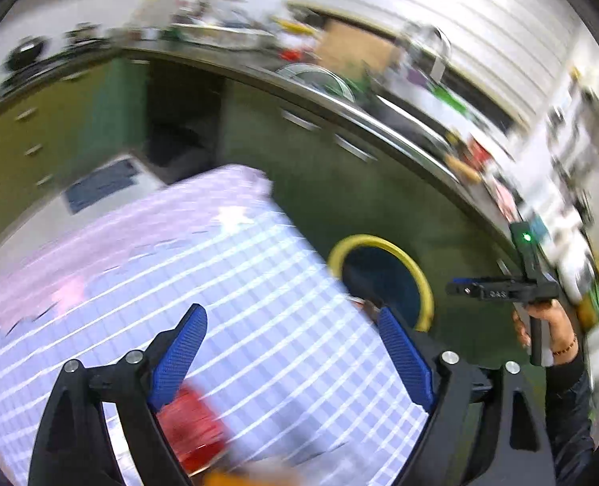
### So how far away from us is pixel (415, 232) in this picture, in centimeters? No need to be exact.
approx. 68 cm

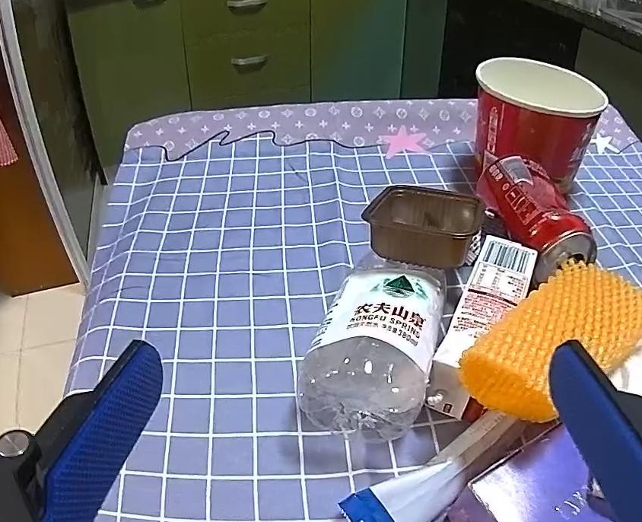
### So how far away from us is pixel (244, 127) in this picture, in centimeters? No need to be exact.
approx. 49 cm

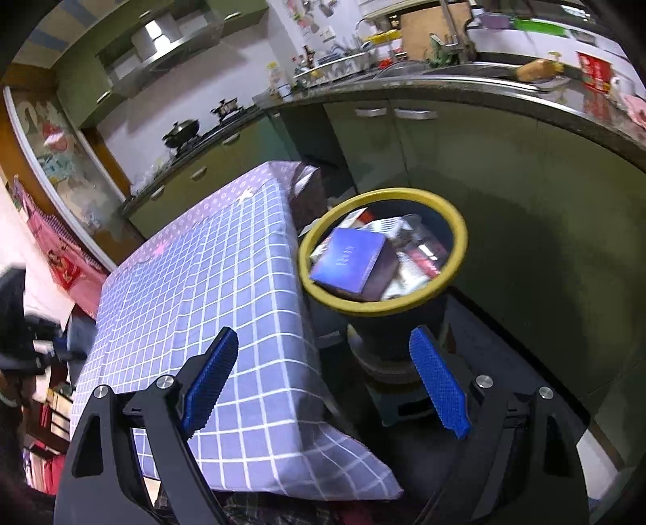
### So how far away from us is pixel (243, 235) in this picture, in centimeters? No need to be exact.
approx. 38 cm

